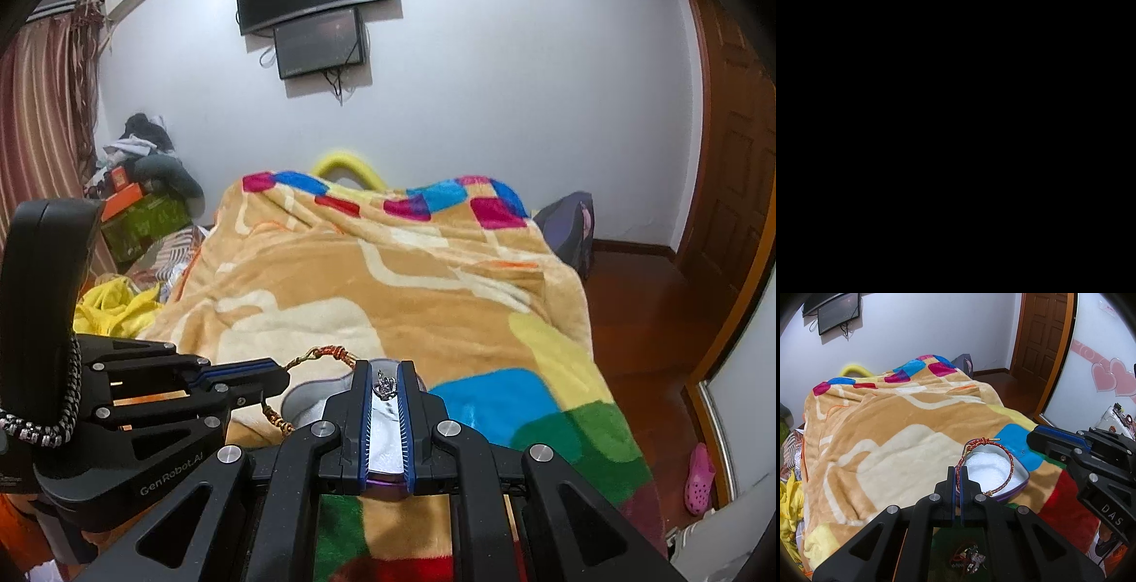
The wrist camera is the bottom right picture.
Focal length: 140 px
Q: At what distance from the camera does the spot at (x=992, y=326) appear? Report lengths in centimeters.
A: I'd estimate 126.8 cm.
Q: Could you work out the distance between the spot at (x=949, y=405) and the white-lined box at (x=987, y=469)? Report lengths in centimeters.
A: approx 17.7 cm
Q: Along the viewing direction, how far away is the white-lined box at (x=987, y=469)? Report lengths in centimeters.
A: 17.5 cm from the camera.
